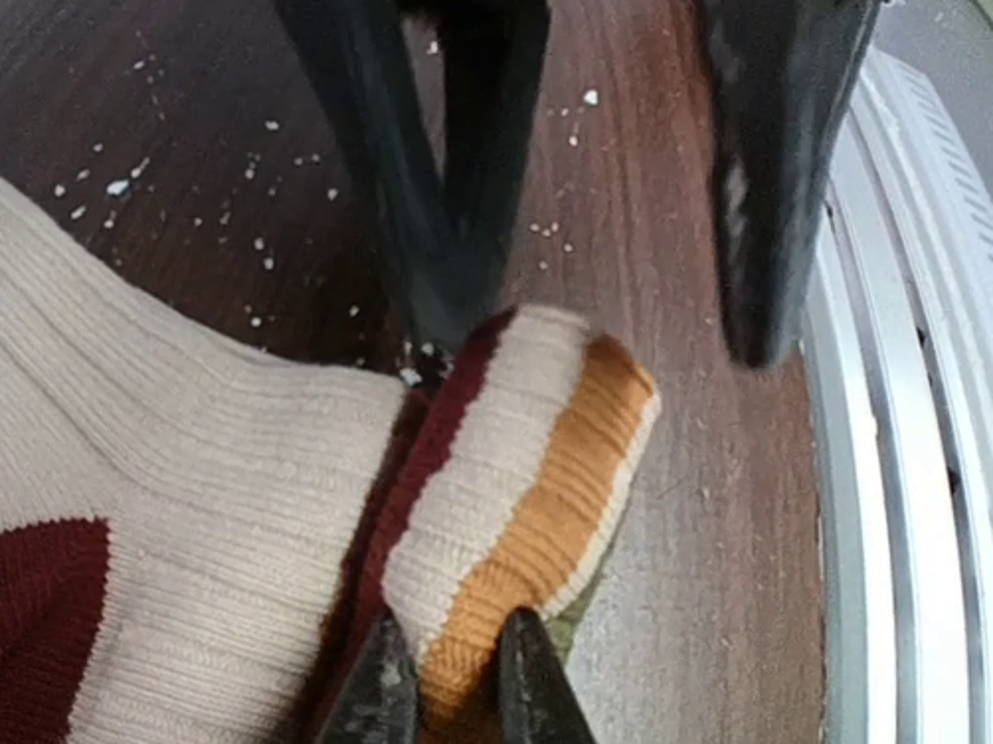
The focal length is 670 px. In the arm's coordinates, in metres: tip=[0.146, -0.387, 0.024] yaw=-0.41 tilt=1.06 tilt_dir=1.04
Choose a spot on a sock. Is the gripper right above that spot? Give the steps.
Sock: at (103, 501)
Where the gripper would land: (434, 647)
Gap right in the picture ≈ -0.060 m
Gap up in the picture ≈ 0.018 m
Picture right, in the arm's axes = (cos(yaw), sin(yaw)) = (cos(-0.41), sin(-0.41)) = (0.917, -0.399)
Picture up, in the arm's axes = (-sin(yaw), cos(yaw)) = (0.399, 0.917)
Move = gap right · picture right + gap up · picture up = -0.060 · (0.917, -0.399) + 0.018 · (0.399, 0.917) = (-0.048, 0.040) m
Target = tip + move = (0.146, -0.387) + (-0.048, 0.040) = (0.098, -0.347) m
Distance to move = √((-0.048)² + 0.040²) = 0.062 m
Lined up (within 0.02 m)? 0.062 ≥ 0.02, so no
